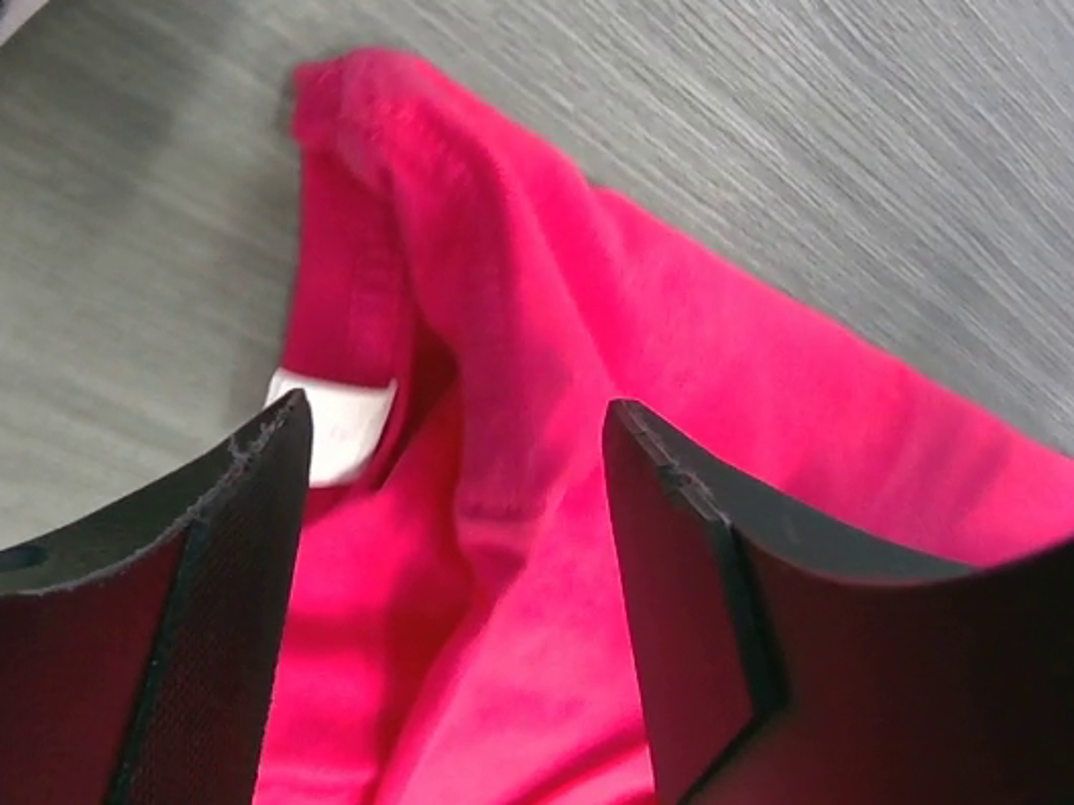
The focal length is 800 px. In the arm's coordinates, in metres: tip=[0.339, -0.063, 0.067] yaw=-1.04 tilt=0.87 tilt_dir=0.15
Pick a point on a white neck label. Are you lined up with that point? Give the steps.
White neck label: at (350, 413)
Going straight down, the gripper lands at: (397, 386)
Gap right in the picture ~ -0.011 m
Gap up in the picture ~ -0.005 m
Picture right, in the arm's axes = (cos(yaw), sin(yaw)) = (cos(-1.04), sin(-1.04)) = (0.506, -0.862)
Picture up, in the arm's axes = (-sin(yaw), cos(yaw)) = (0.862, 0.506)
Move = gap right * picture right + gap up * picture up = -0.011 * (0.506, -0.862) + (-0.005) * (0.862, 0.506) = (-0.010, 0.007) m
Target = tip + move = (0.339, -0.063) + (-0.010, 0.007) = (0.329, -0.056) m
Length of the move = sqrt((-0.010)**2 + 0.007**2) = 0.012 m
Lined up (within 0.02 m)? 0.012 < 0.02, so yes
